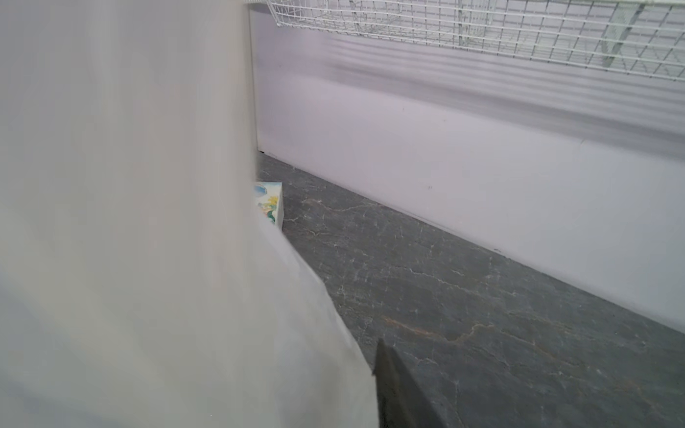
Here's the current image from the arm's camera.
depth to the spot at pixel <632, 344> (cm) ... 40.4
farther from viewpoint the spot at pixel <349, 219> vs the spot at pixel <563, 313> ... spot at pixel <349, 219>
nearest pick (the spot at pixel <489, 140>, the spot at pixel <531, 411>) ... spot at pixel <531, 411>
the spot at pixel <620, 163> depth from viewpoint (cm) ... 40.8
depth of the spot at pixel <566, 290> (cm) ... 45.5
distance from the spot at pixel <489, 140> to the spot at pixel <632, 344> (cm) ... 25.8
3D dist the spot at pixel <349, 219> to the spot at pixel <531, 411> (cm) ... 29.7
